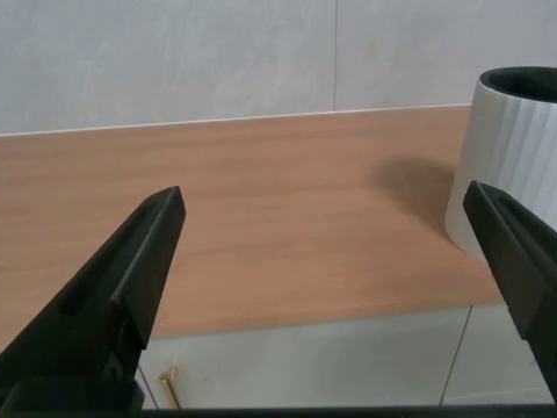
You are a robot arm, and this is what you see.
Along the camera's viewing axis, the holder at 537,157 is 0.330 m out.
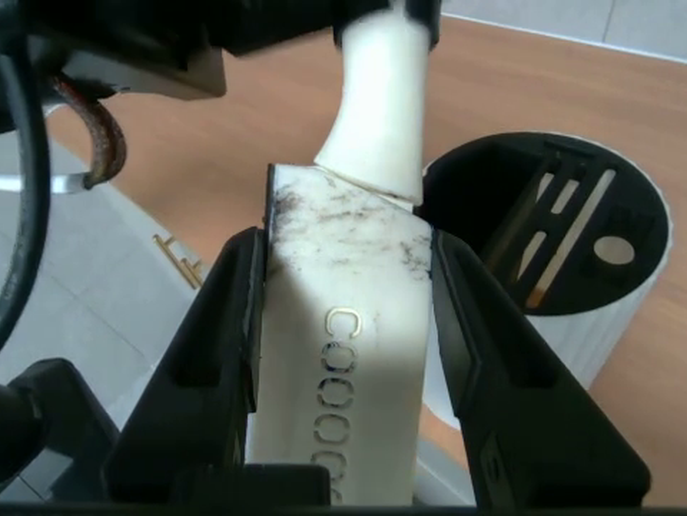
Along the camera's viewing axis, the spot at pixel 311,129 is 0.746 m out.
